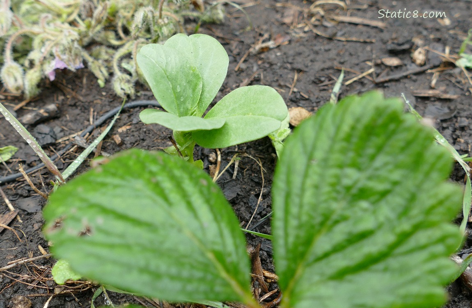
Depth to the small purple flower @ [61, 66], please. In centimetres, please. approximately 24.8 centimetres
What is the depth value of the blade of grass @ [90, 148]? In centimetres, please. approximately 21.0 centimetres
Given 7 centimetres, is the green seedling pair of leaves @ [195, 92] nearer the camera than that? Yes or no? no
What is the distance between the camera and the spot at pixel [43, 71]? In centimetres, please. approximately 25.7 centimetres
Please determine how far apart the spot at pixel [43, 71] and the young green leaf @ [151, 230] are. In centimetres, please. approximately 17.3 centimetres
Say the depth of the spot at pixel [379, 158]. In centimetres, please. approximately 12.7 centimetres
